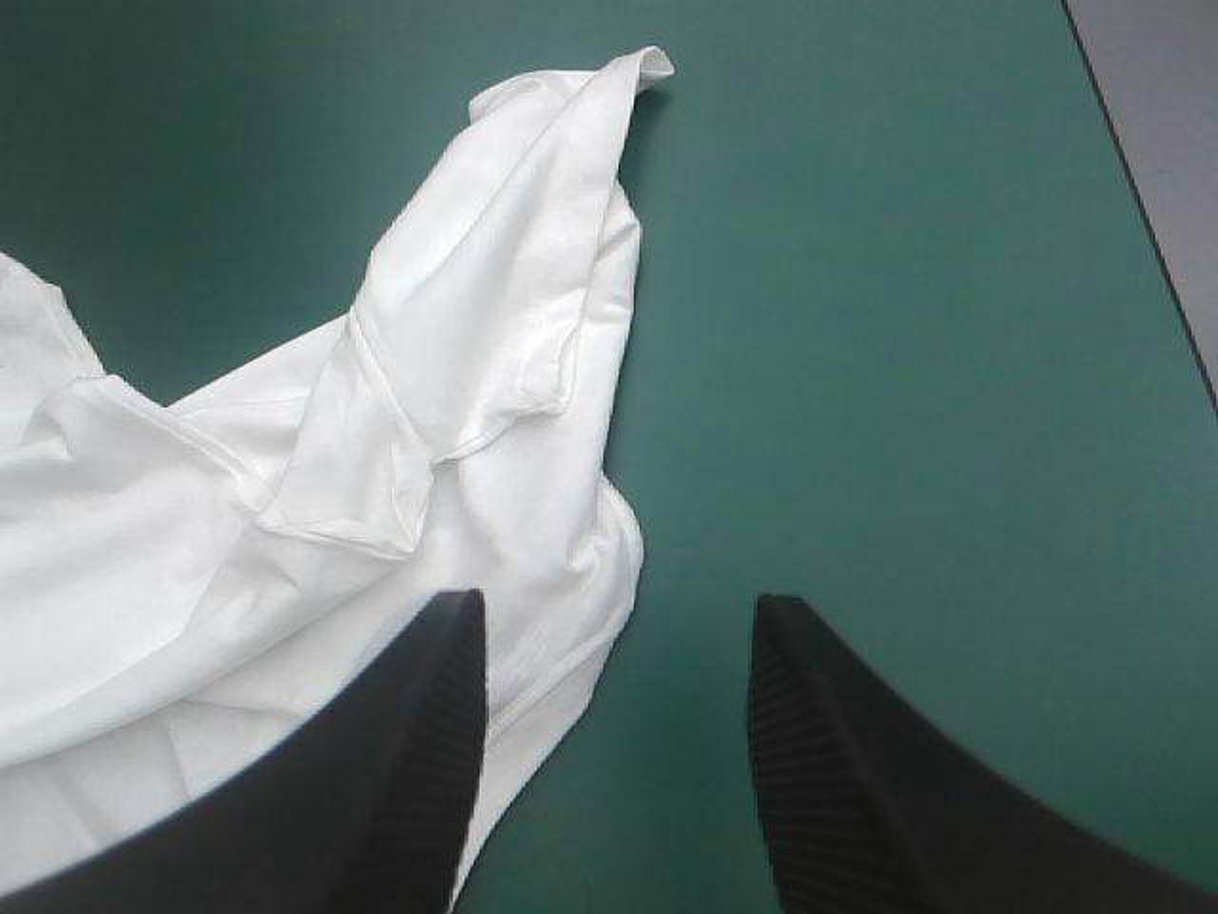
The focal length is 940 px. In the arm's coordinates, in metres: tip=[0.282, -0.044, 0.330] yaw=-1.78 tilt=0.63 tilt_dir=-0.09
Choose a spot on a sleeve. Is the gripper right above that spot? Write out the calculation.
Sleeve: at (505, 288)
Spot straight below the gripper: (658, 666)
Gap right in the image ≈ -0.063 m
Gap up in the image ≈ 0.147 m
Image right, in the arm's axes = (cos(yaw), sin(yaw)) = (cos(-1.78), sin(-1.78)) = (-0.208, -0.978)
Image up, in the arm's axes = (-sin(yaw), cos(yaw)) = (0.978, -0.208)
Move = gap right × image right + gap up × image up = -0.063 × (-0.208, -0.978) + 0.147 × (0.978, -0.208) = (0.157, 0.031) m
Target = tip + move = (0.282, -0.044) + (0.157, 0.031) = (0.439, -0.013) m
Distance to move = √(0.157² + 0.031²) = 0.160 m
Lined up (within 0.02 m)? 0.160 ≥ 0.02, so no
